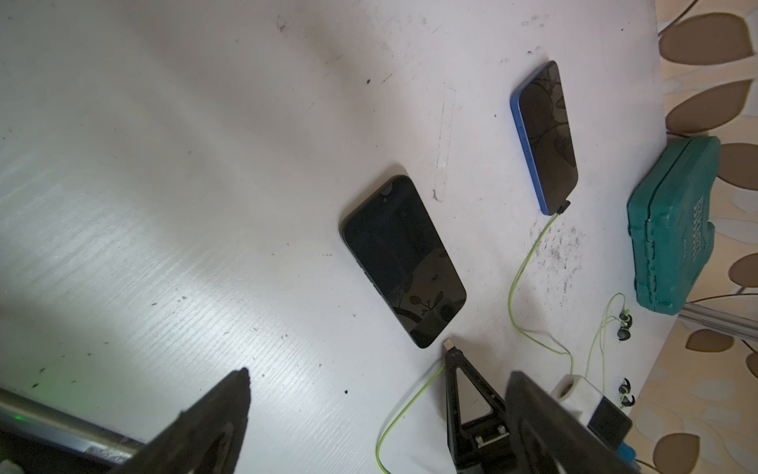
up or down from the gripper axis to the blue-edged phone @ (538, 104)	Up.
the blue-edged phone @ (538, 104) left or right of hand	Right.
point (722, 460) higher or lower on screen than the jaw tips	Lower.
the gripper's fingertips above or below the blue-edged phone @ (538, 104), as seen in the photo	Below.
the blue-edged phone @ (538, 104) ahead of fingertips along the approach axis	23.8 centimeters.
